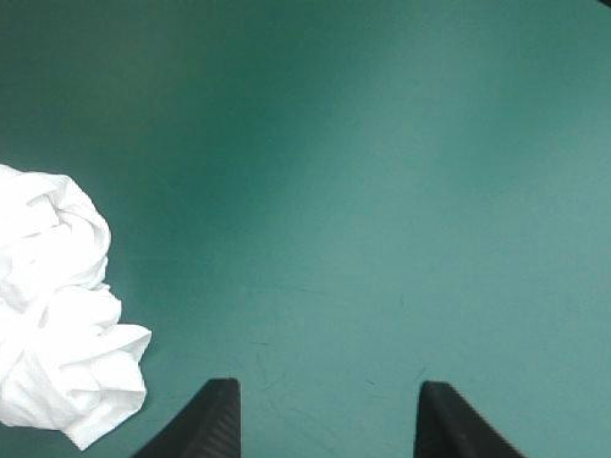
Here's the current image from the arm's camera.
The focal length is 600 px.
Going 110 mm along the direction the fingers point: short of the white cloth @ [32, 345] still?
yes
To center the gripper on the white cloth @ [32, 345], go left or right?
left
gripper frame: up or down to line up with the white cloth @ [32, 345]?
down
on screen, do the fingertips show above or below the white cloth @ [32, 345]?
below
